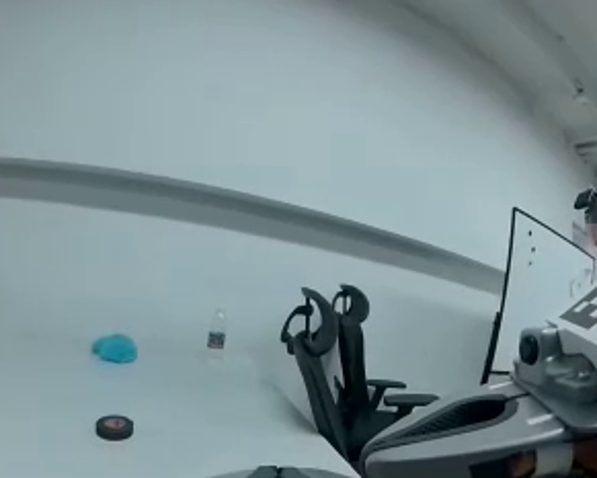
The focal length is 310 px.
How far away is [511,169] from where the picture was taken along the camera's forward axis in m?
2.196

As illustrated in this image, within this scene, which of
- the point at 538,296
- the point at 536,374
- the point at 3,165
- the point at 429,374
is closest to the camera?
the point at 536,374

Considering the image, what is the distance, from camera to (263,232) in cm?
156.4

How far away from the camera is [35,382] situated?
22.94 inches

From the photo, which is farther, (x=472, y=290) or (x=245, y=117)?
(x=472, y=290)

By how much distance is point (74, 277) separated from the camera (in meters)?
1.206

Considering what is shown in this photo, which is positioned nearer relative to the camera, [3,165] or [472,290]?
[3,165]

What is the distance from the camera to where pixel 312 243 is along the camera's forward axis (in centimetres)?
165.5

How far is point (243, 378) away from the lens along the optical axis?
3.270 ft

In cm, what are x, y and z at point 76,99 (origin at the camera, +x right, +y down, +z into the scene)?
(-94.5, -67.3, 119.6)

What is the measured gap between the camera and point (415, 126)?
73.44 inches

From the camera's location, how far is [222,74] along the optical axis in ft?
4.805

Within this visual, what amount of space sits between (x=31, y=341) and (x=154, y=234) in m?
0.704

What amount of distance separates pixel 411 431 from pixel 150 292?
1.384 m

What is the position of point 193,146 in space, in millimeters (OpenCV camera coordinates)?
(-452, -422, 1358)

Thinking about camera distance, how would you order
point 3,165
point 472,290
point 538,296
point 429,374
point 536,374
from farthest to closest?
point 472,290, point 429,374, point 538,296, point 3,165, point 536,374

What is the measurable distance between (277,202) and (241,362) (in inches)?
29.75

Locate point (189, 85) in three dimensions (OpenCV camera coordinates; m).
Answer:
(-0.485, -0.735, 1.397)

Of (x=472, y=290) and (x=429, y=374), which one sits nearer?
(x=429, y=374)

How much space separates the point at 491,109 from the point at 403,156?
3.499 ft

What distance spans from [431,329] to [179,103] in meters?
1.895

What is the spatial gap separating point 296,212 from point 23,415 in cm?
139.4

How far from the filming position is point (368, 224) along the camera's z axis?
5.378 feet
